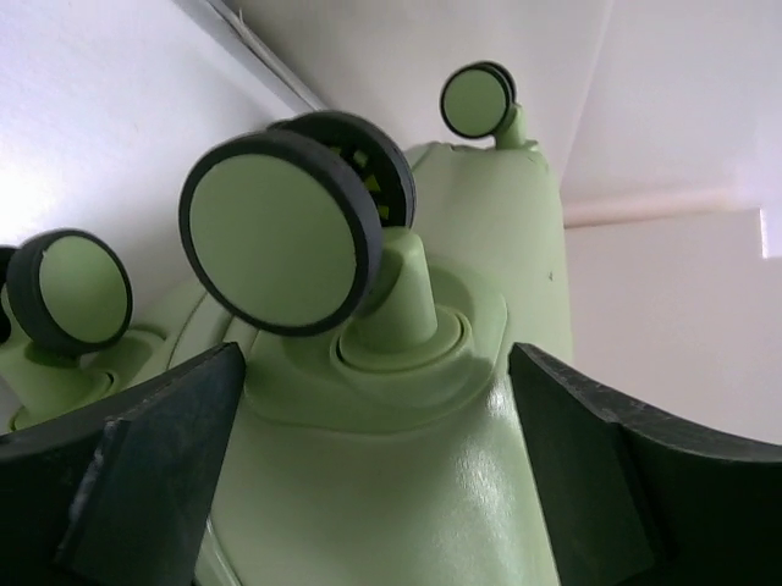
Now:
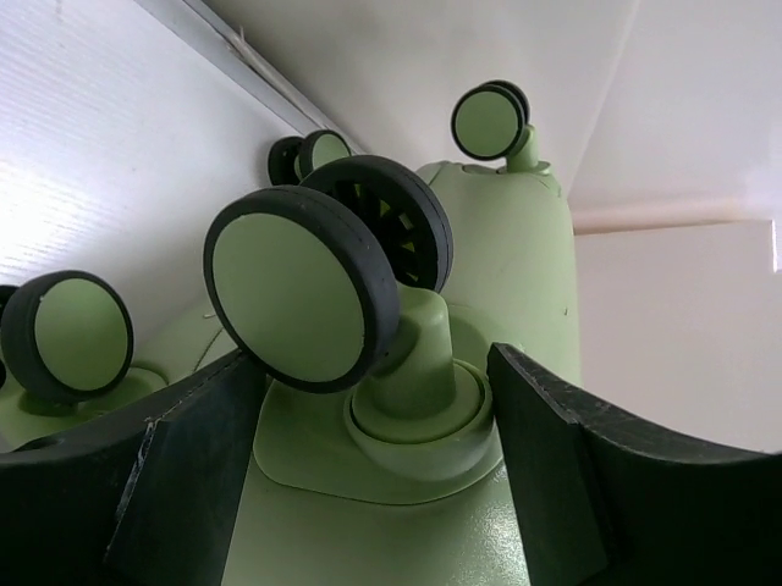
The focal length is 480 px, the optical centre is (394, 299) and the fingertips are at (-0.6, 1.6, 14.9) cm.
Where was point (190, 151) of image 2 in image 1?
[188, 121]
